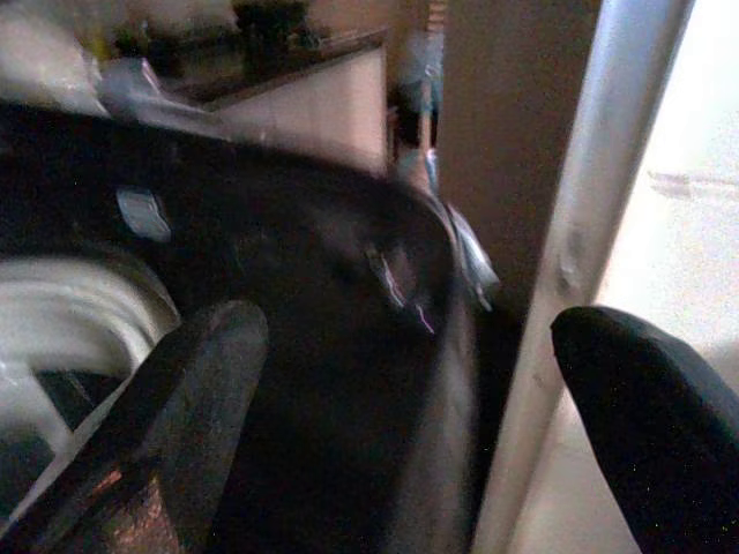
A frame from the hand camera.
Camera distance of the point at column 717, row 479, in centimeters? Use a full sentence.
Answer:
Measured from the camera, the point at column 717, row 479 is 6.0 cm away.
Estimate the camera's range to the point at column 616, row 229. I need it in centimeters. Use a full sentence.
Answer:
The depth of the point at column 616, row 229 is 29.1 cm.
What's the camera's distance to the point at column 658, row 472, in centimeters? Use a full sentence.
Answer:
The point at column 658, row 472 lies at roughly 6.9 cm from the camera.
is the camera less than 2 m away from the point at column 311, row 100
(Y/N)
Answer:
Y
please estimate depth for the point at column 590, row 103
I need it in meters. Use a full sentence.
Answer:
Relative to the camera, the point at column 590, row 103 sits at a depth of 0.264 m.
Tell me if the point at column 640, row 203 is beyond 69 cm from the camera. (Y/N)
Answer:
N
